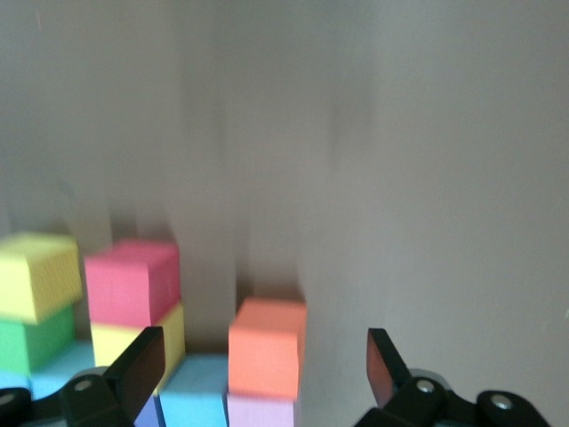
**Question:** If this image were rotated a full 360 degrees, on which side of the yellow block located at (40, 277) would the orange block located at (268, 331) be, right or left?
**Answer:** right

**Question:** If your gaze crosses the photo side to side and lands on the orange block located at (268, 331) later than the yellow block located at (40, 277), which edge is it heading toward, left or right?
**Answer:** right

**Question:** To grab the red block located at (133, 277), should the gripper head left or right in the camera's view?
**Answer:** left

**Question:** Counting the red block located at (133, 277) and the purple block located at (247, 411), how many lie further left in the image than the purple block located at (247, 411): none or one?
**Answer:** one

